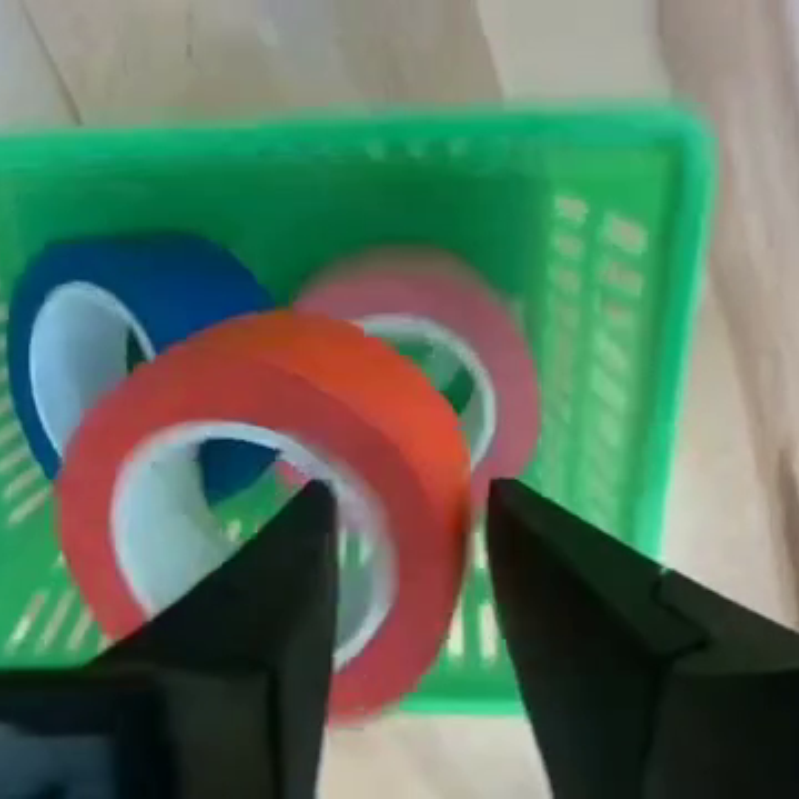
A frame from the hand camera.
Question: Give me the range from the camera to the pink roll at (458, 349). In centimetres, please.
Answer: 14.8 cm

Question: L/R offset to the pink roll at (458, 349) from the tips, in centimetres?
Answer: Right: 0.9 cm

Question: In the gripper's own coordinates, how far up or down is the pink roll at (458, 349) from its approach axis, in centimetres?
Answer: Up: 1.3 cm

